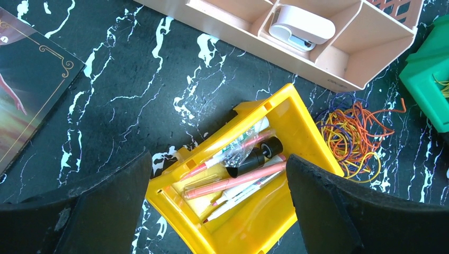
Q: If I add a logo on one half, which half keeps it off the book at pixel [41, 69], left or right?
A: right
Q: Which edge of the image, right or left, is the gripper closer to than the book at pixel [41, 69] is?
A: right
